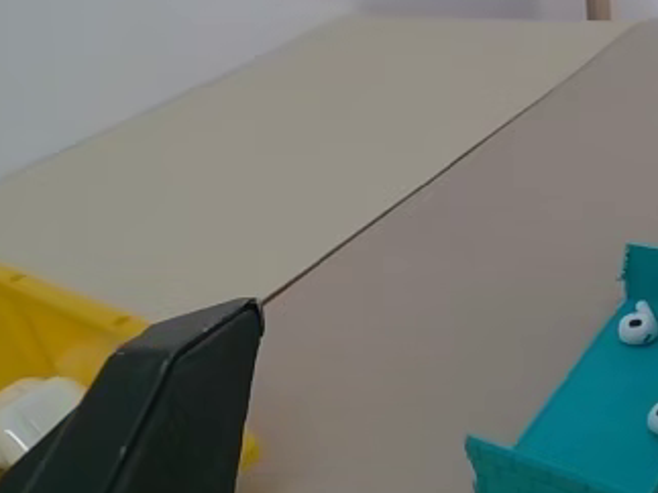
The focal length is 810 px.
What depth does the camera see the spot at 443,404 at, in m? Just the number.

0.349

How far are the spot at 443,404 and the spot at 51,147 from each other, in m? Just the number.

0.537

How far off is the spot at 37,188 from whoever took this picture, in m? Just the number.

0.709

